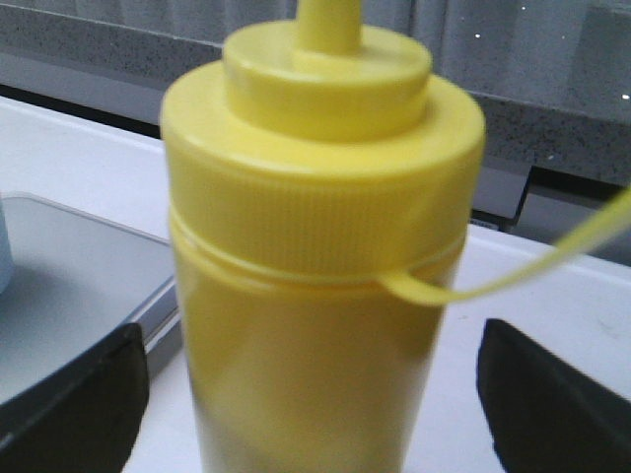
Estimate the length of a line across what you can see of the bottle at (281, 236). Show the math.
Physical size ≈ 5.9 cm
Opposite edges: (171, 236), (466, 236)
Size in pixels = 466 - 171 = 295 px
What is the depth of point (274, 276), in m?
0.080
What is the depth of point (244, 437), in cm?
10.9
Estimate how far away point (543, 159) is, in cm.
31.1
